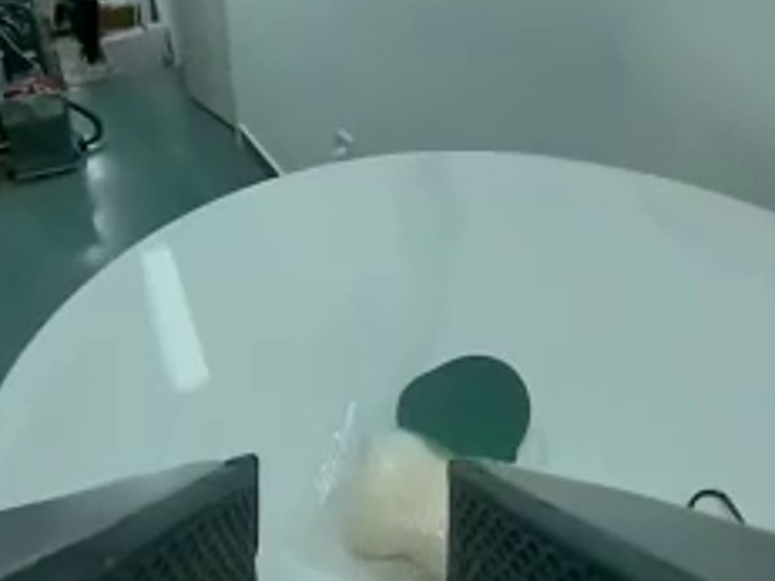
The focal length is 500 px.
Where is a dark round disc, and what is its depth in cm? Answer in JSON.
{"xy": [461, 408], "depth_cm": 21.7}
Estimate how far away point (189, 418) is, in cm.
22.5
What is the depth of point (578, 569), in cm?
6.9
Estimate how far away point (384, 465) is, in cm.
17.4
